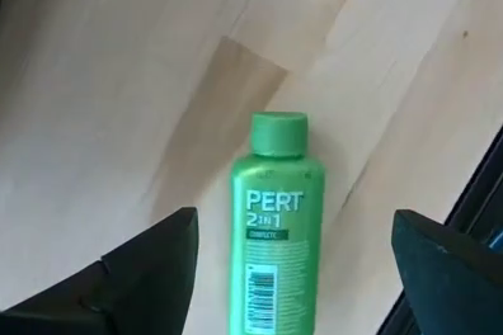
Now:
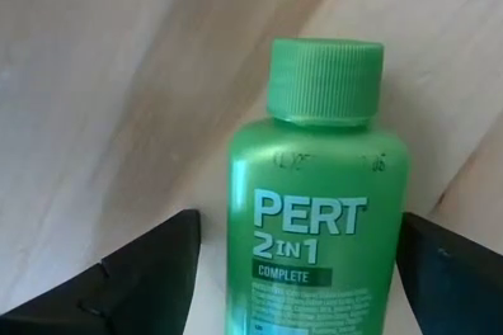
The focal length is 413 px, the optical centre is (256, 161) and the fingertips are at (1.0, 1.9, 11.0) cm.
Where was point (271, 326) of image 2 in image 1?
[257, 266]
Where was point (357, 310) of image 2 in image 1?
[303, 253]
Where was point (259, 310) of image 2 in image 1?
[250, 257]
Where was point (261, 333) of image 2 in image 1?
[251, 270]
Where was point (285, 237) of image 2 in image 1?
[263, 214]
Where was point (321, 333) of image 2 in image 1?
[285, 267]
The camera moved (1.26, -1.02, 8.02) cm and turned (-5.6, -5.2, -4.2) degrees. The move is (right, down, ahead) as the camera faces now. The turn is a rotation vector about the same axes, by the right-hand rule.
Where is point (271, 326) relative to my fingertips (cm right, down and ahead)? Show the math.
Same point in image 1: (257, 266)
Lens distortion: small
With the camera's turn undone = (257, 266) rotated by (5.6, 5.2, 4.2) degrees = (288, 225)
Shift in y = 225 - 326 = -101 px
Pixels from centre = 225 - 161 = 64 px
Depth = (focal length · move down - pixels from centre · move ahead) / shift = (413 · (-1.02) - 64 · 8.02) / (-101) = (-421.26 - 513.28) / (-101) = -934.54 / (-101) = 9.3 cm
Right of the camera = (x - centre x) · depth / focal length = (271 - 256) · 9.3 / 413 = 0.3 cm
Down from the camera = (y - centre y) · depth / focal length = (326 - 161) · 9.3 / 413 = 3.7 cm
From the fingertips = (right, down, depth) - fingertips = (0.3, 3.7, 9.3) - (1.0, 1.9, 11.0) = (-0.7, 1.8, -1.7) cm
Is that point where the fingertips would close? maybe
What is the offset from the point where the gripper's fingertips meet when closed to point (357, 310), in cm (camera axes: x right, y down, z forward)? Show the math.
Same point in image 1: (303, 253)
Lens distortion: small
With the camera's turn undone = (303, 253) rotated by (5.6, 5.2, 4.2) degrees = (335, 217)
Shift in y = 217 - 310 = -93 px
Pixels from centre = 217 - 161 = 56 px
Depth = (focal length · move down - pixels from centre · move ahead) / shift = (413 · (-1.02) - 56 · 8.02) / (-93) = (-421.26 - 449.12) / (-93) = -870.38 / (-93) = 9.4 cm
Right of the camera = (x - centre x) · depth / focal length = (357 - 256) · 9.4 / 413 = 2.3 cm
Down from the camera = (y - centre y) · depth / focal length = (310 - 161) · 9.4 / 413 = 3.4 cm
From the fingertips = (right, down, depth) - fingertips = (2.3, 3.4, 9.4) - (1.0, 1.9, 11.0) = (1.3, 1.5, -1.6) cm
Is that point where the fingertips would close? yes
